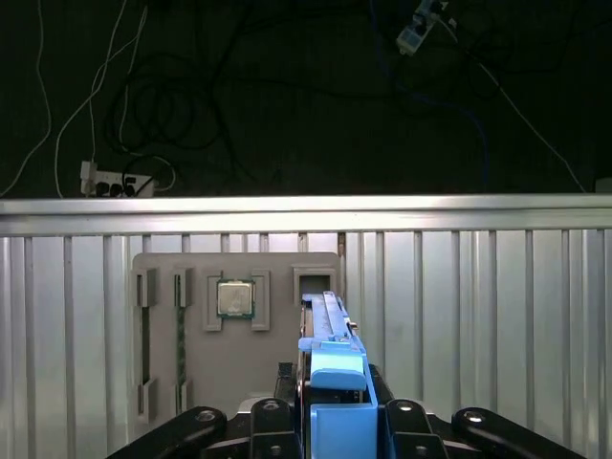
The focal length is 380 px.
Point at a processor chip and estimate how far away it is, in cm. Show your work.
Position in the image: (234, 294)
Opposite edges: (235, 280), (235, 316)
Apparent span = 316 - 280 = 36 px
Actual span: about 3.6 cm
Depth = focal length * actual span / apparent span = 380 * 3.6 / 36 = 38.0 cm
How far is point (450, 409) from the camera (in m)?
0.396
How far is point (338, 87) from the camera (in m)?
1.224
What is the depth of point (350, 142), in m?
1.230
